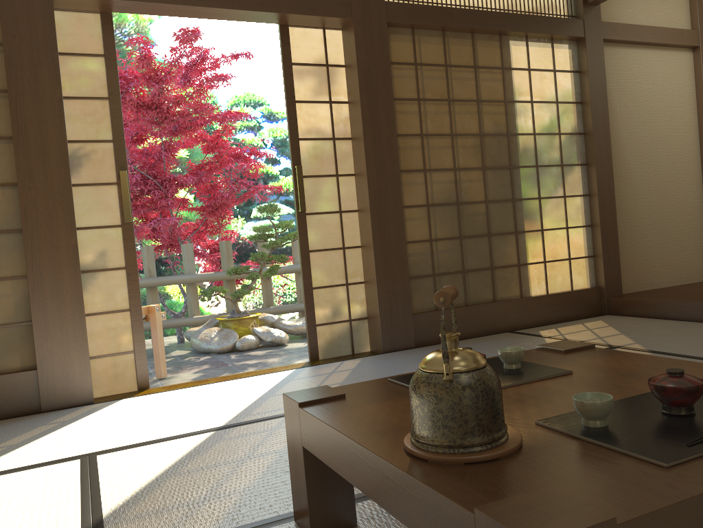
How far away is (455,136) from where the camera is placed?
4446 millimetres

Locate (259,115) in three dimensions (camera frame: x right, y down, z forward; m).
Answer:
(-1.56, -2.50, 10.26)

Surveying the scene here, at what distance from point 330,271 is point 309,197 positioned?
1.70 ft

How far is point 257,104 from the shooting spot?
33.6 ft

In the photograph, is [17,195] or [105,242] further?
[105,242]

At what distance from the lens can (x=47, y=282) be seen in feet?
10.7

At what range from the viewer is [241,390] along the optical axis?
3329 mm

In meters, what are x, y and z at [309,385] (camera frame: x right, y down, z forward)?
(-0.23, 0.66, 3.30)

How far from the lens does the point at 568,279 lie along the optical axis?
487 cm

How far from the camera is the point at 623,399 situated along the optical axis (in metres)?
1.31

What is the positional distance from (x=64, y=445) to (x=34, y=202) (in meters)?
1.37

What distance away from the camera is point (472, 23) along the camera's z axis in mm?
4409

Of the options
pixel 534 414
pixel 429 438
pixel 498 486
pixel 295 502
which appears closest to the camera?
pixel 498 486

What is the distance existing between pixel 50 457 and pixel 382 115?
2.81 metres

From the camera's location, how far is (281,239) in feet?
19.1

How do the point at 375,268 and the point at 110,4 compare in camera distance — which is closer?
the point at 110,4

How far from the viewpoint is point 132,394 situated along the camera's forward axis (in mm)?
3526

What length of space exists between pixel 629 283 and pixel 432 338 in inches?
78.0

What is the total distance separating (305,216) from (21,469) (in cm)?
227

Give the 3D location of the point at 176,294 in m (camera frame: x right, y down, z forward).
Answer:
(-2.80, 0.49, 9.77)

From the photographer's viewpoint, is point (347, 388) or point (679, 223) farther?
point (679, 223)

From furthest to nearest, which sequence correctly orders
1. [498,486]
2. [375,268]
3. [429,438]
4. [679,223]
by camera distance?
1. [679,223]
2. [375,268]
3. [429,438]
4. [498,486]

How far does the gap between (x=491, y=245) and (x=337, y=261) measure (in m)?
1.21
